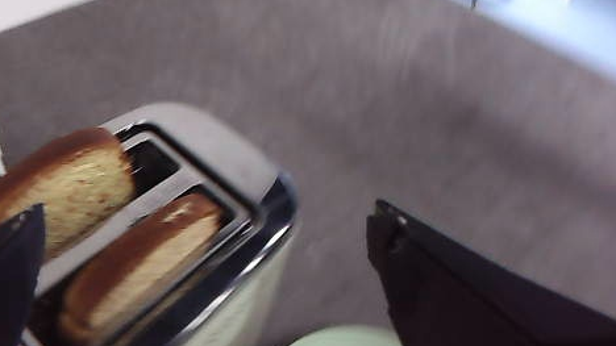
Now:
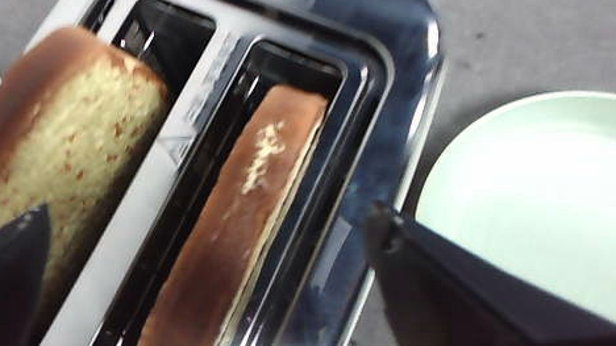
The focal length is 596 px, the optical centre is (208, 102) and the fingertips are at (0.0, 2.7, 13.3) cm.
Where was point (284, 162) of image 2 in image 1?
[188, 218]
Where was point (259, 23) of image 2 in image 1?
[203, 177]
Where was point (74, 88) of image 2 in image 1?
[98, 155]
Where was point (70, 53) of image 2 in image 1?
[105, 140]
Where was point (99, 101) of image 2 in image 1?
[104, 173]
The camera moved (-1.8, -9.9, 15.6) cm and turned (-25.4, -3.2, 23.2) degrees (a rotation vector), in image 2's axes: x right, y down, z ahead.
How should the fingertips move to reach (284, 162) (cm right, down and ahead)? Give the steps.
Same point in image 1: (188, 218)
Lens distortion: small
With the camera's turn undone = (188, 218) rotated by (25.4, 3.2, -23.2) degrees = (215, -52)
Disparity in y = -52 - 162 = -214 px
Pixels from centre = -52 - 102 = -154 px
Depth = (focal length * move down - pixels from centre * move ahead) / disparity = (596 * (-9.9) - (-154) * 15.6) / (-214) = (-5900.4 - (-2402.4)) / (-214) = -3498 / (-214) = 16.3 cm
Right of the camera = (x - centre x) * depth / focal length = (284 - 208) * 16.3 / 596 = 2.1 cm
Down from the camera = (y - centre y) * depth / focal length = (162 - 102) * 16.3 / 596 = 1.6 cm
From the fingertips = (right, down, depth) - fingertips = (2.1, 1.6, 16.3) - (0.0, 2.7, 13.3) = (2.1, -1.1, 3.0) cm
Would the fingertips close on that exact spot? no
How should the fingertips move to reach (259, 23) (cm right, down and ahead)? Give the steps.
Same point in image 1: (203, 177)
Lens distortion: small
With the camera's turn undone = (203, 177) rotated by (25.4, 3.2, -23.2) degrees = (212, -98)
Disparity in y = -98 - 23 = -121 px
Pixels from centre = -98 - 102 = -200 px
Depth = (focal length * move down - pixels from centre * move ahead) / disparity = (596 * (-9.9) - (-200) * 15.6) / (-121) = (-5900.4 - (-3120)) / (-121) = -2780.4 / (-121) = 23.0 cm
Right of the camera = (x - centre x) * depth / focal length = (259 - 208) * 23.0 / 596 = 2.0 cm
Down from the camera = (y - centre y) * depth / focal length = (23 - 102) * 23.0 / 596 = -3.0 cm
From the fingertips = (right, down, depth) - fingertips = (2.0, -3.0, 23.0) - (0.0, 2.7, 13.3) = (2.0, -5.7, 9.7) cm
Would the fingertips close on that exact spot? no
